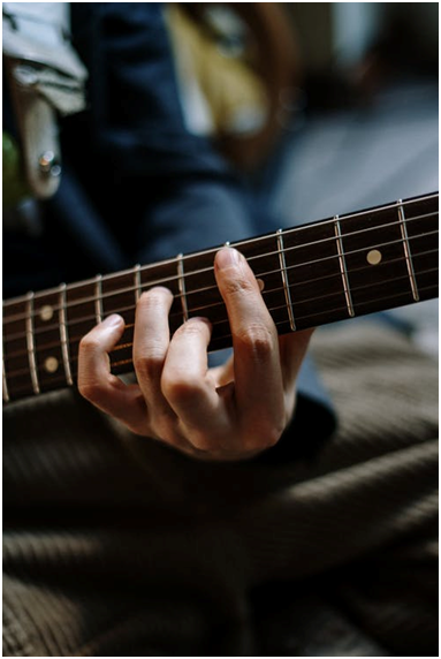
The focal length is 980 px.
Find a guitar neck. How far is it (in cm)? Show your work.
Pixel: (283, 269)
Edges: (4, 345), (435, 241)
Apparent size = √((435 - 4)² + (345 - 241)²) = 443 px
Real size ≈ 24.0 cm
Depth = focal length × real size / apparent size = 980 × 24.0 / 443 = 53.1 cm
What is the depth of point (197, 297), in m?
0.55
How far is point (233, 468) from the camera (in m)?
0.64
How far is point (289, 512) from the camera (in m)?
0.64
